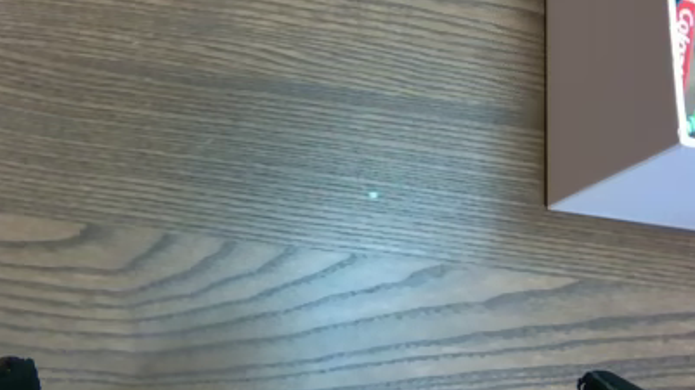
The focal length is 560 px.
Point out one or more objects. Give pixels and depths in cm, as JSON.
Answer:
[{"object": "box wall", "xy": [614, 71], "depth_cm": 25.8}]

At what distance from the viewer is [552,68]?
0.320 metres

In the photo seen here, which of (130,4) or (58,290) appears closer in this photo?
(58,290)

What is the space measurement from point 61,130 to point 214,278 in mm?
110

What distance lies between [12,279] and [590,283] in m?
0.288

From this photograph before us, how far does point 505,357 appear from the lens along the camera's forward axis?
284 millimetres

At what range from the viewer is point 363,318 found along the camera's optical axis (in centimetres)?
27.8

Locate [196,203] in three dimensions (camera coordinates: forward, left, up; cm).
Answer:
(28.0, 7.6, -0.4)

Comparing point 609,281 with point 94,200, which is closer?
point 94,200

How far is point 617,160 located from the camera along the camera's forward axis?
246mm

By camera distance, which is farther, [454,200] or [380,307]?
[454,200]

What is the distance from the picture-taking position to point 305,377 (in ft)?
0.875

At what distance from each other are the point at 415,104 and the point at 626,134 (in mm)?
109

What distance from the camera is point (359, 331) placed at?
27.6cm

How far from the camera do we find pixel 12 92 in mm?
279

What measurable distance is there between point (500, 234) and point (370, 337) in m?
0.087

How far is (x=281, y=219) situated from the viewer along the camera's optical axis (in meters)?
0.285

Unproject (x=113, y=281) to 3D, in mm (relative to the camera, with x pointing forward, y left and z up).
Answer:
(263, 113, -42)
